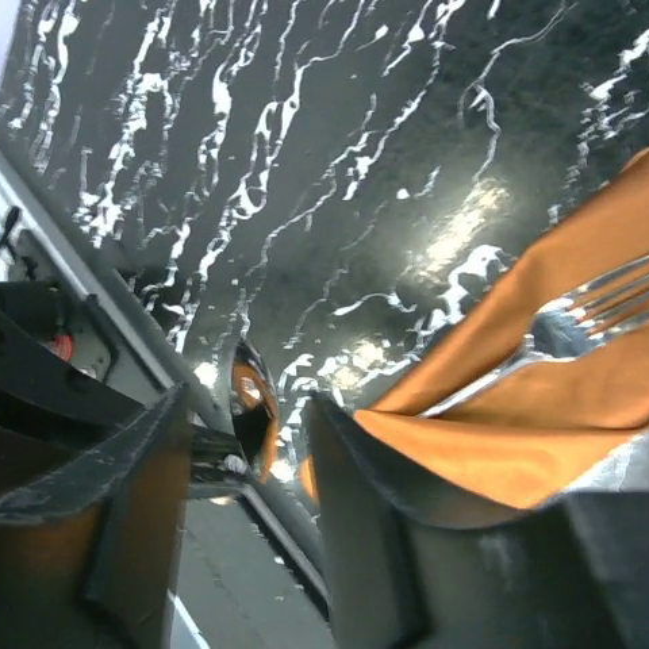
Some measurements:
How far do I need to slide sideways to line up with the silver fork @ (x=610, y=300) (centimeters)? 15.0 centimeters right
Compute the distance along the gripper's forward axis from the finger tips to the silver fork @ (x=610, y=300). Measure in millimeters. 66 millimeters
